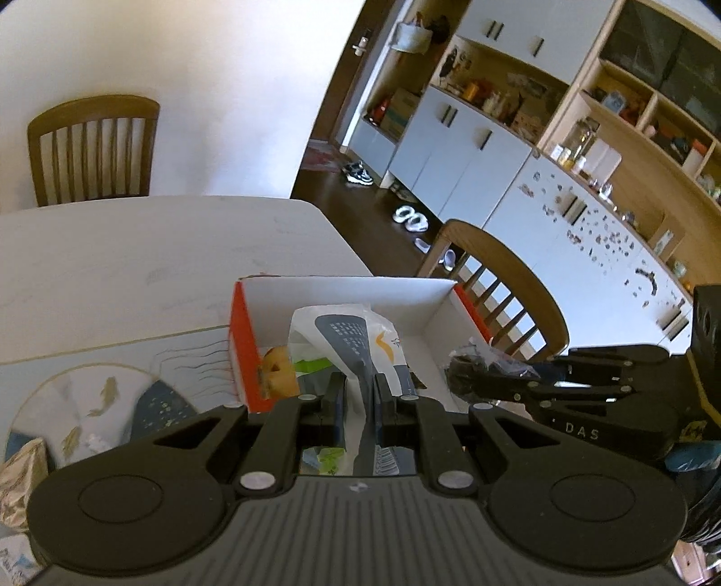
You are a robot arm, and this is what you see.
**distance camera point (164,90)
A) 16.2 inches B) 31.0 inches C) 4.4 inches D) 8.5 inches**
B

**In this picture, how far from the camera is point (408,13)?
A) 139.5 inches B) 241.8 inches C) 46.4 inches D) 80.4 inches**
D

**Compute the depth of point (400,225) in camera coordinates.
A) 44.6 inches B) 21.2 inches C) 93.9 inches D) 197.4 inches**
C

**Tell me how far into the scene point (437,542) sits, measured from the camera.
A) 0.4 inches B) 3.5 inches C) 0.8 inches D) 1.7 inches**
D

